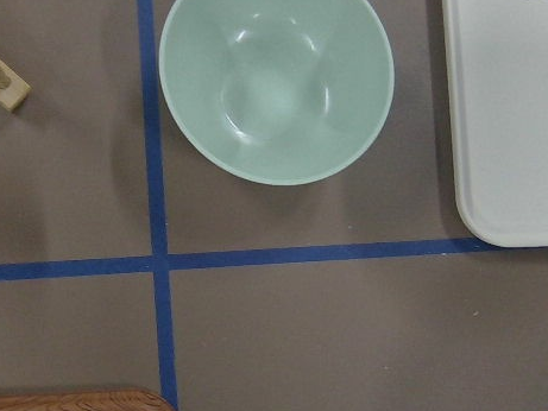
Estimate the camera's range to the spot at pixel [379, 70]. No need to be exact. 331 mm.
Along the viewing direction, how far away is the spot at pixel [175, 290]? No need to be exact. 347 mm.
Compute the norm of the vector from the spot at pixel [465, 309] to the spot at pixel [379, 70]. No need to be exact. 173 mm.
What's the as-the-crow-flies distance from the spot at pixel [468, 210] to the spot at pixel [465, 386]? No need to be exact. 118 mm.
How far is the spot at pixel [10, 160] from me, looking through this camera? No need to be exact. 337 mm.
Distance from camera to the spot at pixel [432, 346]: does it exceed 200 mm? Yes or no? Yes.
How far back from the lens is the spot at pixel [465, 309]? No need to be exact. 383 mm.
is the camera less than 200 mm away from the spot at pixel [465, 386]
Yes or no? No.
